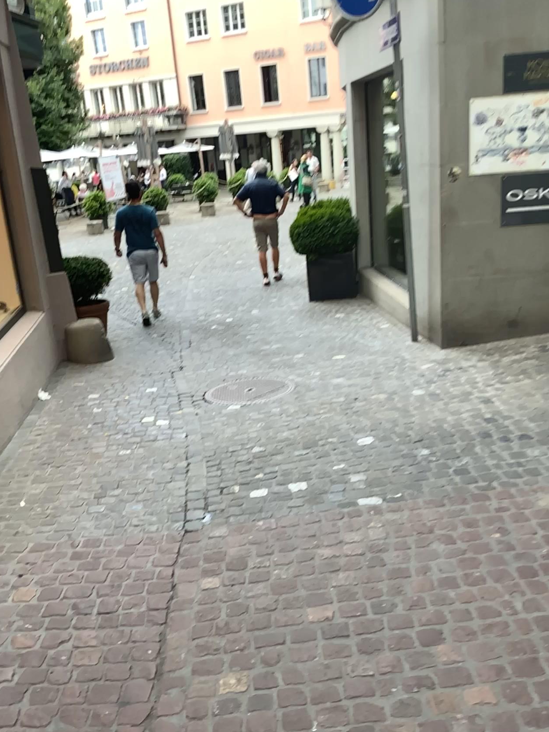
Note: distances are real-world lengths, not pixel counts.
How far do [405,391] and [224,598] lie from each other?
8.08ft

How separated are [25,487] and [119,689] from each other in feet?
6.34

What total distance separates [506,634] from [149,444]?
2721mm

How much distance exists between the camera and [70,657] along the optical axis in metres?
2.51

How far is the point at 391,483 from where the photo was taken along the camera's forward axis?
145 inches

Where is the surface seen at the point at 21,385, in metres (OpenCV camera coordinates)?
(-1.79, 0.14, 4.95)

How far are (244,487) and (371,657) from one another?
63.5 inches

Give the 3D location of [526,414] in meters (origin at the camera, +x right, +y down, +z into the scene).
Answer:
(1.54, 0.30, 4.25)

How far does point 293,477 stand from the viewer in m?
3.91

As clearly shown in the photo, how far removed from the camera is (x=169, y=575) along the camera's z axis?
302cm

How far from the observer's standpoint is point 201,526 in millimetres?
3474

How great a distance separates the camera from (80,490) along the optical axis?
3944 millimetres

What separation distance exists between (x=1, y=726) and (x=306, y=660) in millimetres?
985

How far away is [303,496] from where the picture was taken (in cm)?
367

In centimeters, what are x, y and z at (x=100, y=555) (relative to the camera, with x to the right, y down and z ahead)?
(-80, 87, 322)

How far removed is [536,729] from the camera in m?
1.96

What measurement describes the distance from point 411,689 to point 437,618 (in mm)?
392

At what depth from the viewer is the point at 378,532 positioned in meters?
3.19
